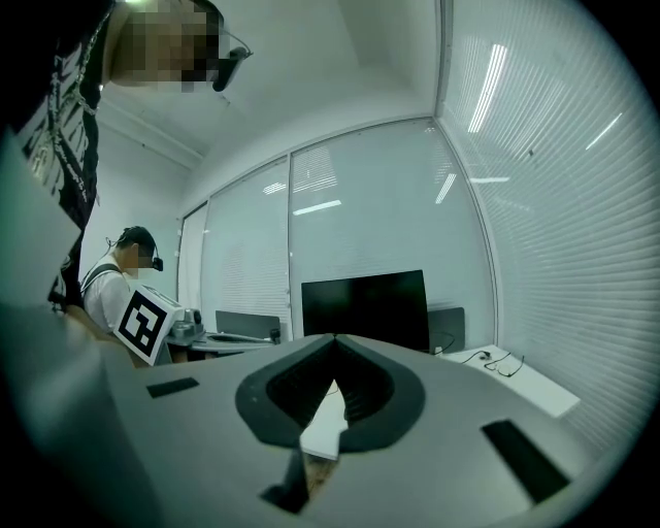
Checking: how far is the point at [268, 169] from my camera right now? Approx. 130 centimetres.
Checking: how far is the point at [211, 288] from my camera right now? Approx. 135 centimetres.
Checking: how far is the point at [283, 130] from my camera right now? Approx. 134 centimetres.
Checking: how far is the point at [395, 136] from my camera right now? Approx. 94 centimetres.
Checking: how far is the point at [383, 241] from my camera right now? Approx. 88 centimetres.
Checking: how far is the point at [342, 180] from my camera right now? Approx. 102 centimetres.
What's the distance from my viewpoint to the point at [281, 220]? Approx. 115 centimetres.
